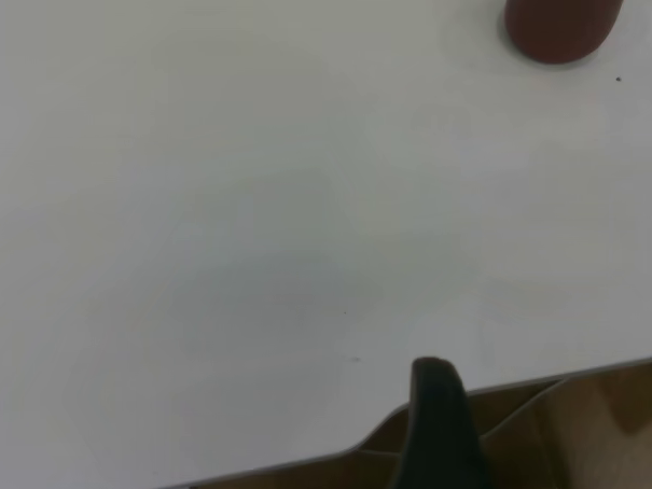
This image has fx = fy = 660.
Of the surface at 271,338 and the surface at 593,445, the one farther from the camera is the surface at 593,445.
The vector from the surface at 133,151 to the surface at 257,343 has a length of 20 cm.
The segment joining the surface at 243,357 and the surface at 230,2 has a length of 34 cm.
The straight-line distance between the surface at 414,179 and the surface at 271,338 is 18 cm.
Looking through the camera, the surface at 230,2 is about 62 cm away.
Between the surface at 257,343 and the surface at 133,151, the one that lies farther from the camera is the surface at 133,151.
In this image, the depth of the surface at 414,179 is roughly 54 cm.
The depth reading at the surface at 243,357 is 47 cm.
